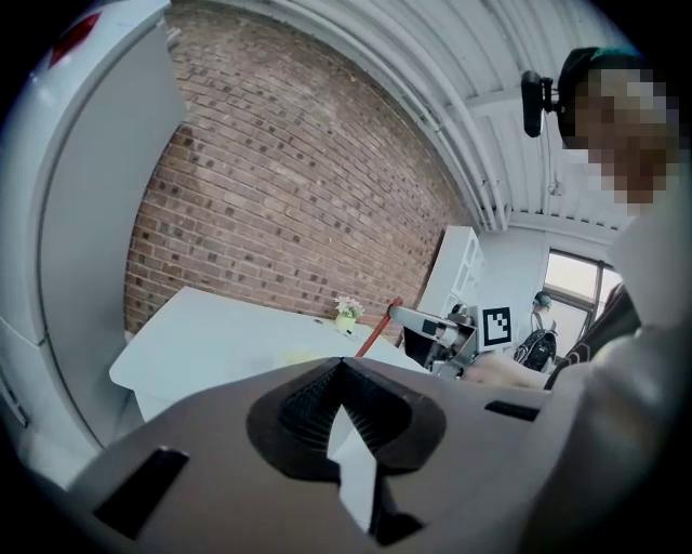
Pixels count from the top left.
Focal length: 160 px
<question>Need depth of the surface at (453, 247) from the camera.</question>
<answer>~1.411 m.</answer>
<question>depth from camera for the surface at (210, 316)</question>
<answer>~0.518 m.</answer>
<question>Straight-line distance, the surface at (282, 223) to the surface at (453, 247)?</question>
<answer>~1.514 m.</answer>
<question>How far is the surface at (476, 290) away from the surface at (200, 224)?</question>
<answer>~2.749 m.</answer>
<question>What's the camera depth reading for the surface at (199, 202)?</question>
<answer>~0.571 m.</answer>
